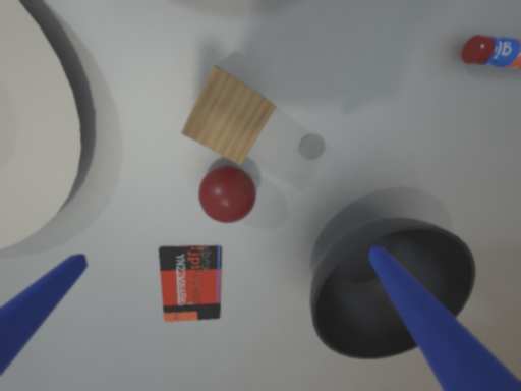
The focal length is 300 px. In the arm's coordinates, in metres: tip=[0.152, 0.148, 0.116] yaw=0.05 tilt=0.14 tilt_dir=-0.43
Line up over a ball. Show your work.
Ball: pixel (227, 193)
Spot straight below the gripper: (220, 143)
Gap right in the picture ~ 0.002 m
Gap up in the picture ~ -0.024 m
Picture right, in the arm's axes = (cos(yaw), sin(yaw)) = (cos(0.05), sin(0.05)) = (0.999, 0.050)
Picture up, in the arm's axes = (-sin(yaw), cos(yaw)) = (-0.050, 0.999)
Move = gap right * picture right + gap up * picture up = 0.002 * (0.999, 0.050) + (-0.024) * (-0.050, 0.999) = (0.003, -0.024) m
Goal = tip + move = (0.152, 0.148) + (0.003, -0.024) = (0.155, 0.124) m
Length of the move = sqrt(0.003**2 + (-0.024)**2) = 0.024 m
Lined up to begin with (within 0.02 m)? 0.024 >= 0.02, so no
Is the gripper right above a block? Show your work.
Block: pixel (228, 116)
Spot straight below the gripper: (220, 143)
Gap right in the picture ~ 0.005 m
Gap up in the picture ~ 0.029 m
Picture right, in the arm's axes = (cos(yaw), sin(yaw)) = (cos(0.05), sin(0.05)) = (0.999, 0.050)
Picture up, in the arm's axes = (-sin(yaw), cos(yaw)) = (-0.050, 0.999)
Move = gap right * picture right + gap up * picture up = 0.005 * (0.999, 0.050) + 0.029 * (-0.050, 0.999) = (0.004, 0.029) m
Goal = tip + move = (0.152, 0.148) + (0.004, 0.029) = (0.156, 0.177) m
Length of the move = sqrt(0.004**2 + 0.029**2) = 0.029 m
Lined up (within 0.02 m)? 0.029 >= 0.02, so no
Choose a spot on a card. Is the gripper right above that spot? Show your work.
Card: pixel (190, 282)
Spot straight below the gripper: (220, 143)
Gap right in the picture ~ -0.036 m
Gap up in the picture ~ -0.127 m
Picture right, in the arm's axes = (cos(yaw), sin(yaw)) = (cos(0.05), sin(0.05)) = (0.999, 0.050)
Picture up, in the arm's axes = (-sin(yaw), cos(yaw)) = (-0.050, 0.999)
Move = gap right * picture right + gap up * picture up = -0.036 * (0.999, 0.050) + (-0.127) * (-0.050, 0.999) = (-0.030, -0.129) m
Goal = tip + move = (0.152, 0.148) + (-0.030, -0.129) = (0.122, 0.019) m
Length of the move = sqrt((-0.030)**2 + (-0.129)**2) = 0.132 m
Lined up (within 0.02 m)? 0.132 >= 0.02, so no
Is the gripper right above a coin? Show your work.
Coin: pixel (311, 147)
Spot straight below the gripper: (220, 143)
Gap right in the picture ~ 0.071 m
Gap up in the picture ~ -0.007 m
Picture right, in the arm's axes = (cos(yaw), sin(yaw)) = (cos(0.05), sin(0.05)) = (0.999, 0.050)
Picture up, in the arm's axes = (-sin(yaw), cos(yaw)) = (-0.050, 0.999)
Move = gap right * picture right + gap up * picture up = 0.071 * (0.999, 0.050) + (-0.007) * (-0.050, 0.999) = (0.071, -0.003) m
Goal = tip + move = (0.152, 0.148) + (0.071, -0.003) = (0.223, 0.145) m
Length of the move = sqrt(0.071**2 + (-0.003)**2) = 0.071 m
Lined up (within 0.02 m)? 0.071 >= 0.02, so no
